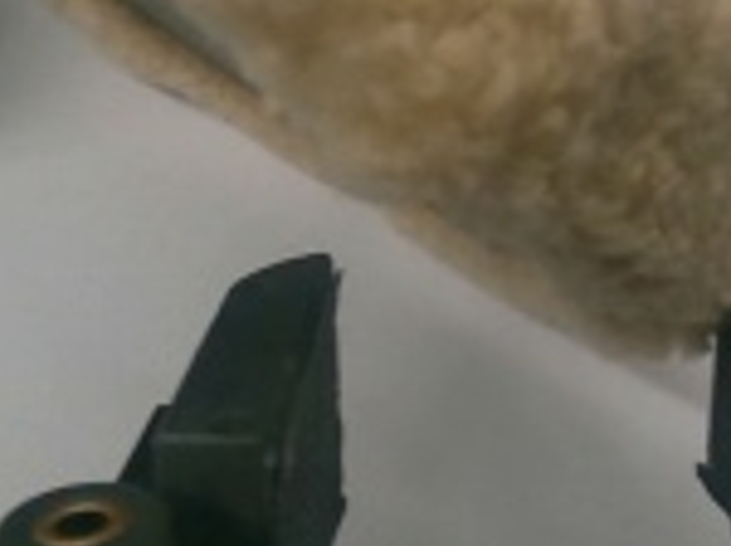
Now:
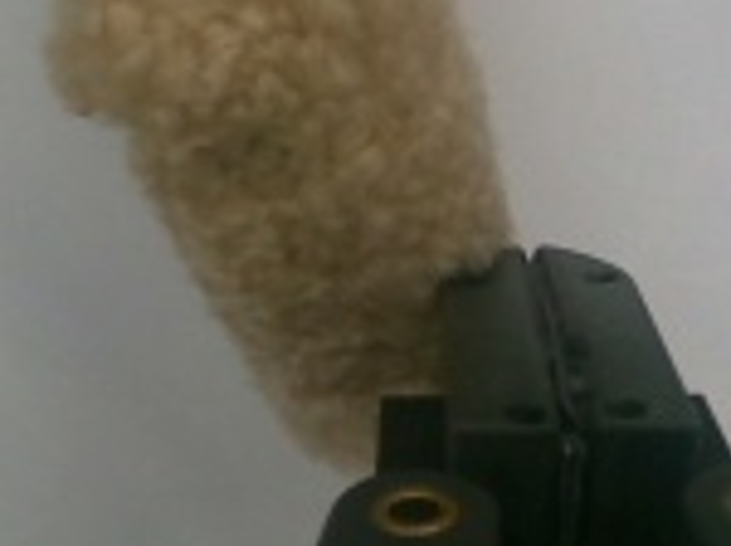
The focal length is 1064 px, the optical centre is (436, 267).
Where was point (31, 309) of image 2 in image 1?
out of view
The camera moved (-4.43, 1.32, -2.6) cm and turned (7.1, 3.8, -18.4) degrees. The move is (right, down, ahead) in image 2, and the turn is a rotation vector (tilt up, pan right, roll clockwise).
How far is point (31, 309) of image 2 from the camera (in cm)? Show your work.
Same point in image 1: out of view, so can't triangulate
Depth ~ 17.5 cm
